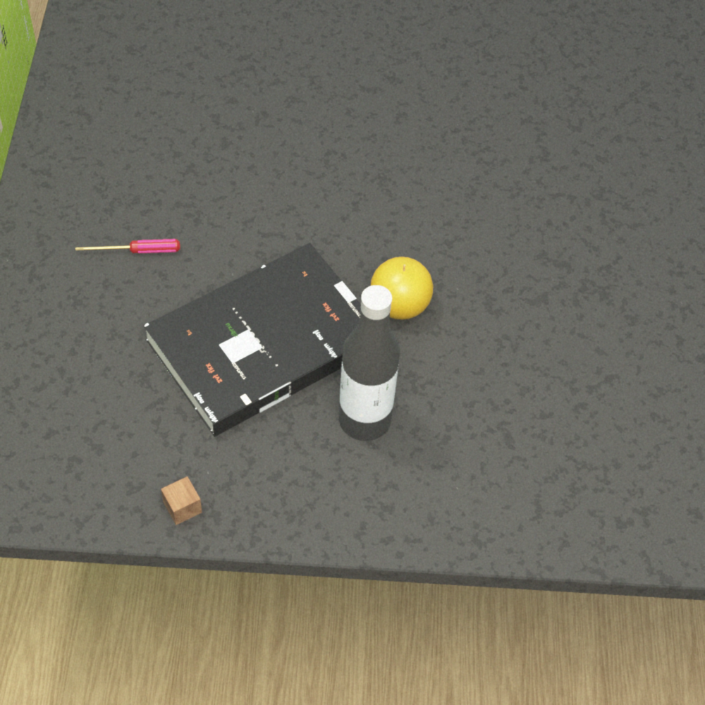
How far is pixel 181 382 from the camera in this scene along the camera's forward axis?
1.472 meters

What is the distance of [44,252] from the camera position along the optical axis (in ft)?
5.198

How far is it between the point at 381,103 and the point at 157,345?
0.499 m

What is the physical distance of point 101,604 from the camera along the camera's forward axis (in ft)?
6.623

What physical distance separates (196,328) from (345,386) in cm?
21.5

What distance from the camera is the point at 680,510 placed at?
4.666 feet

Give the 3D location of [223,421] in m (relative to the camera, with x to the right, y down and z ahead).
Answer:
(-0.143, 0.077, 1.436)

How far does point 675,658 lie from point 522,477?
2.408 ft

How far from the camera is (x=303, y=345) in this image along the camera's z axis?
148.8 centimetres

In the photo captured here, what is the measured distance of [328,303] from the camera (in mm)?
1523

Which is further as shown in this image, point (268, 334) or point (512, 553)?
point (268, 334)

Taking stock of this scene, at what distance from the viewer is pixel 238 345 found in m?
1.485

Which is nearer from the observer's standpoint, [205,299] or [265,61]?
[205,299]

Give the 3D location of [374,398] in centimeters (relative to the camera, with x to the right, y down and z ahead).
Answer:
(2.4, 4.9, 138.1)

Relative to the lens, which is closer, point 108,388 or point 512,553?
point 512,553

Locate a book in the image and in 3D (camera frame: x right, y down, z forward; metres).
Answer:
[257, 338], at (-0.109, -0.017, 1.492)

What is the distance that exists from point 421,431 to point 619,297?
315mm

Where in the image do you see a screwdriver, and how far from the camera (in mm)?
(144,246), 1577 mm

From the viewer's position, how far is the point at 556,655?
78.89 inches
